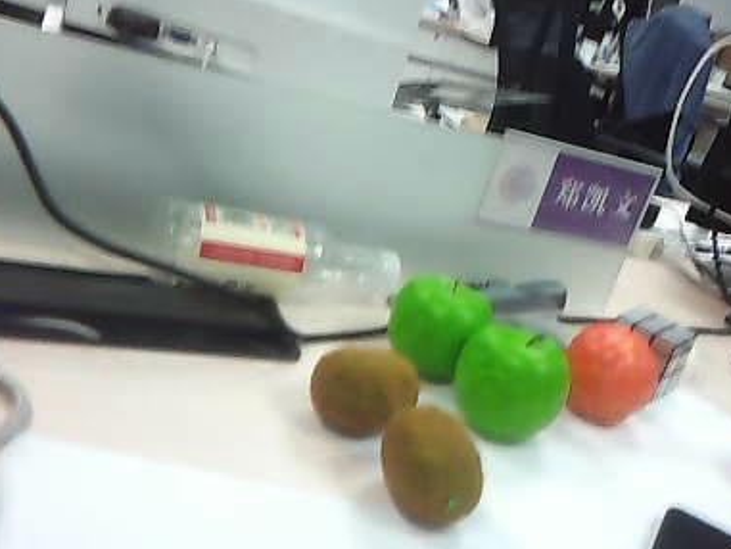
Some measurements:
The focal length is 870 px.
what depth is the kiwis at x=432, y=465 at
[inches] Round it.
Approx. 19 in.
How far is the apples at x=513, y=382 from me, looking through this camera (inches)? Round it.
Approx. 23 in.
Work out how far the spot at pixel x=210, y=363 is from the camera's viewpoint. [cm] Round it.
Approx. 60 cm.
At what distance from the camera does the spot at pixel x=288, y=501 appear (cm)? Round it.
Approx. 48 cm.
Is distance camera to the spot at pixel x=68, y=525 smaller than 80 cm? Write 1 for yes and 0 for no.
1
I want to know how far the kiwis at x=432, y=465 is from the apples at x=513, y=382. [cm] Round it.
Approx. 12 cm.
